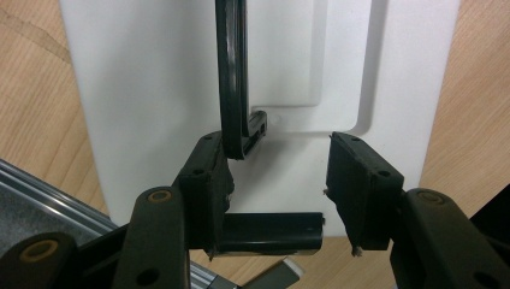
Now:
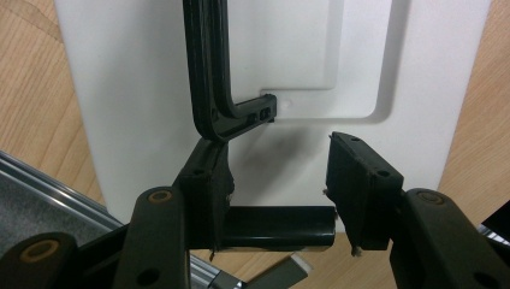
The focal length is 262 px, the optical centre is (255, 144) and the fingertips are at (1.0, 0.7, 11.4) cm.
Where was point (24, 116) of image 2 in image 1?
[31, 130]
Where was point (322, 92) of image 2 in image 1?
[308, 108]
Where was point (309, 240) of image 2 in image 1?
[301, 244]
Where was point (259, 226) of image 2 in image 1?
[254, 232]
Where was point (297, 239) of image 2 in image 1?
[290, 243]
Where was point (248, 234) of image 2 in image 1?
[244, 239]
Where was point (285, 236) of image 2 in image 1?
[279, 241]
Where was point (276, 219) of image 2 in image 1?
[268, 225]
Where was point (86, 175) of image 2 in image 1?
[89, 184]
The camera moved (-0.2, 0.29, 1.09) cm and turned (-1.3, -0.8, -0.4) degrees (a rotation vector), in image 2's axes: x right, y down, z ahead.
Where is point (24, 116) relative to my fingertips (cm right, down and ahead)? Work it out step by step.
Same point in image 1: (31, 130)
Lens distortion: small
With the camera's turn undone = (31, 130) rotated by (1.3, 0.8, 0.4) degrees = (37, 123)
Shift in x = 37 - 24 = 13 px
Pixels from centre = 37 - 255 = -218 px
Depth = (focal length * move right - pixels from centre * move ahead) / shift = (262 * (-0.2) - (-218) * 1.09) / 13 = (-52.4 - (-237.62)) / 13 = 185.22 / 13 = 14.2 cm
Right of the camera = (x - centre x) * depth / focal length = (24 - 255) * 14.2 / 262 = -12.5 cm
Down from the camera = (y - centre y) * depth / focal length = (116 - 144) * 14.2 / 262 = -1.5 cm
Offset = (right, down, depth) - fingertips = (-12.5, -1.5, 14.2) - (1.0, 0.7, 11.4) = (-13.5, -2.2, 2.8) cm
Between the fingers? no
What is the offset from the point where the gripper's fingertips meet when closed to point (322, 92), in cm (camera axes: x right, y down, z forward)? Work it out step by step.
Same point in image 1: (308, 108)
Lens distortion: small
With the camera's turn undone = (308, 108) rotated by (1.3, 0.8, 0.4) degrees = (312, 102)
Shift in x = 312 - 322 = -10 px
Pixels from centre = 312 - 255 = 57 px
Depth = (focal length * move right - pixels from centre * move ahead) / shift = (262 * (-0.2) - 57 * 1.09) / (-10) = (-52.4 - 62.13) / (-10) = -114.53 / (-10) = 11.5 cm
Right of the camera = (x - centre x) * depth / focal length = (322 - 255) * 11.5 / 262 = 2.9 cm
Down from the camera = (y - centre y) * depth / focal length = (92 - 144) * 11.5 / 262 = -2.3 cm
Offset = (right, down, depth) - fingertips = (2.9, -2.3, 11.5) - (1.0, 0.7, 11.4) = (1.9, -3.0, 0.1) cm
Between the fingers? no
